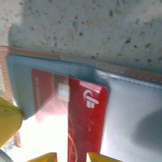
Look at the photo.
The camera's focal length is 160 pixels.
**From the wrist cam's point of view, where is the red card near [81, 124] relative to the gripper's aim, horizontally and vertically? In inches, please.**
0.2 inches to the right / 0.6 inches up.

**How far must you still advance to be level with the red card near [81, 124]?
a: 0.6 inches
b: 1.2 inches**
a

